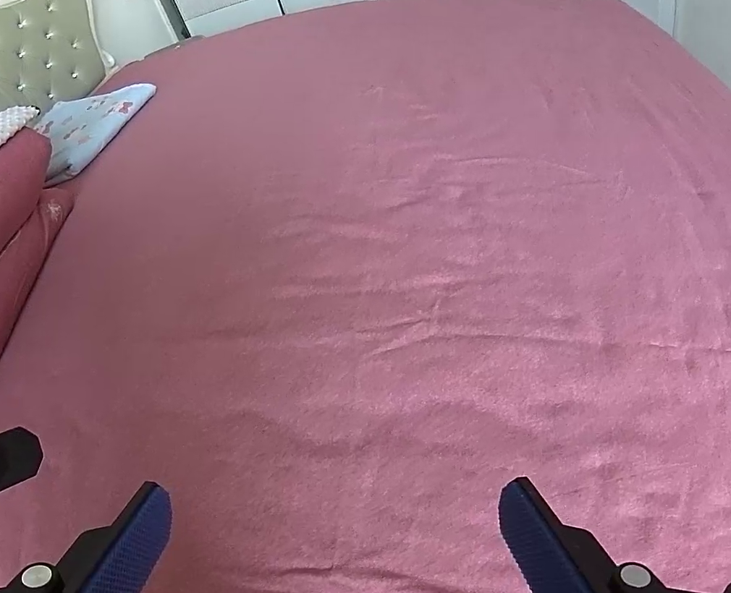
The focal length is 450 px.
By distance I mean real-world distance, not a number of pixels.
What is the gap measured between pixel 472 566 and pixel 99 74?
2005mm

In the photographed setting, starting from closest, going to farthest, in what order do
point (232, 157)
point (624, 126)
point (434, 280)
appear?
point (434, 280), point (624, 126), point (232, 157)

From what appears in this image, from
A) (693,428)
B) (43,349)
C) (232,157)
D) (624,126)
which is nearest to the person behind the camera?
(693,428)

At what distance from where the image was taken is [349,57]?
0.980 m

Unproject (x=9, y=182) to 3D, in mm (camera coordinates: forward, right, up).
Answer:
(604, -636, 241)

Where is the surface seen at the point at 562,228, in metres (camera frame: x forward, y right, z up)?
(0.513, 0.244, 0.090)

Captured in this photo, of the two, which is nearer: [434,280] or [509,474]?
[509,474]

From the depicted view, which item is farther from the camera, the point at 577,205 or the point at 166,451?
the point at 577,205

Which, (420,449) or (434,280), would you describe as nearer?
(420,449)

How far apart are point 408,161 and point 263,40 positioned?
93.2 cm

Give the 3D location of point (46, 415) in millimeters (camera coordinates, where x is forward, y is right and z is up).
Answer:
(487, -443, -150)

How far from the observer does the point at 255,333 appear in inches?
19.73

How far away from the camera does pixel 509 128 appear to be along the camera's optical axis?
2.188 ft

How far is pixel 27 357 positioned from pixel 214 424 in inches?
16.48

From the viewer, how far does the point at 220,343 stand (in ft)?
1.645

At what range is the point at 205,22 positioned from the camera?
214.5cm

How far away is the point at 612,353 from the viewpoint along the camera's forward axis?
0.400 m

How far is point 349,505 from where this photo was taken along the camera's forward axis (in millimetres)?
356

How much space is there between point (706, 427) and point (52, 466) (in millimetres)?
748

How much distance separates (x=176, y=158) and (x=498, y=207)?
63.8 cm

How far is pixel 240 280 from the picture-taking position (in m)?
0.562

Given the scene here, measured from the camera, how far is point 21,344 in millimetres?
594

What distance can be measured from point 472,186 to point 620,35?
0.901m
